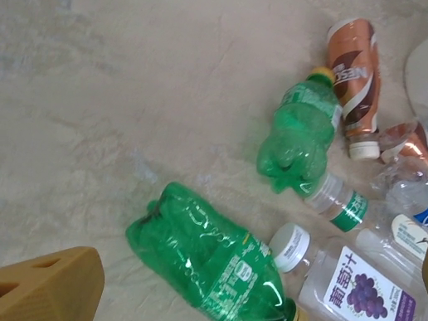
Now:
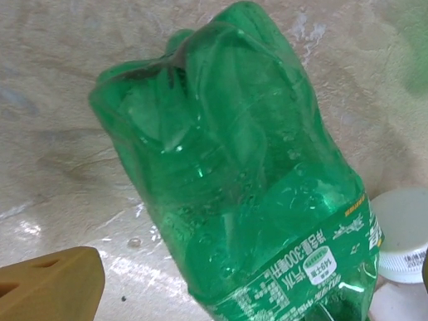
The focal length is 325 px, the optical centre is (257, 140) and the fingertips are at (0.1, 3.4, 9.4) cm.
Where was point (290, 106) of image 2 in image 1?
[200, 211]
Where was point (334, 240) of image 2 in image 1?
[244, 256]
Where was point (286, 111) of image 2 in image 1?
[200, 216]
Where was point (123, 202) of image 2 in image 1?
[148, 289]
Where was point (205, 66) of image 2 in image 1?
[165, 208]
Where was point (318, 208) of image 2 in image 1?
[229, 246]
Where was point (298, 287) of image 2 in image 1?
[237, 284]
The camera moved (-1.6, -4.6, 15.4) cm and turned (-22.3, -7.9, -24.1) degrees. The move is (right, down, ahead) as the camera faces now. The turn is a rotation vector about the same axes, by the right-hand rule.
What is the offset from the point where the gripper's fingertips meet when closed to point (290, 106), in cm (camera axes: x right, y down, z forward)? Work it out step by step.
Same point in image 1: (200, 211)
Lens distortion: small
Without the rotation = (200, 211) rotated by (22.3, 7.9, 24.1) degrees = (247, 66)
Parallax in x = 247 - 290 = -43 px
Pixels from centre = 247 - 257 = -10 px
Depth = (focal length * move right - pixels from centre * move ahead) / parallax = (325 * (-1.6) - (-10) * 15.4) / (-43) = (-520 - (-154)) / (-43) = -366 / (-43) = 8.5 cm
Right of the camera = (x - centre x) * depth / focal length = (290 - 257) * 8.5 / 325 = 0.9 cm
Down from the camera = (y - centre y) * depth / focal length = (106 - 140) * 8.5 / 325 = -0.9 cm
Offset = (right, down, depth) - fingertips = (0.9, -0.9, 8.5) - (0.1, 3.4, 9.4) = (0.8, -4.3, -0.9) cm
Between the fingers? no
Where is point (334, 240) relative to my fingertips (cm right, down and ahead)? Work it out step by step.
Same point in image 1: (244, 256)
Lens distortion: small
Without the rotation = (244, 256) rotated by (22.3, 7.9, 24.1) degrees = (270, 123)
Parallax in y = 123 - 240 = -117 px
Pixels from centre = 123 - 140 = -17 px
Depth = (focal length * move down - pixels from centre * move ahead) / parallax = (325 * (-4.6) - (-17) * 15.4) / (-117) = (-1495 - (-261.8)) / (-117) = -1233.2 / (-117) = 10.5 cm
Right of the camera = (x - centre x) * depth / focal length = (334 - 257) * 10.5 / 325 = 2.5 cm
Down from the camera = (y - centre y) * depth / focal length = (240 - 140) * 10.5 / 325 = 3.2 cm
Offset = (right, down, depth) - fingertips = (2.5, 3.2, 10.5) - (0.1, 3.4, 9.4) = (2.4, -0.2, 1.1) cm
Between the fingers? maybe
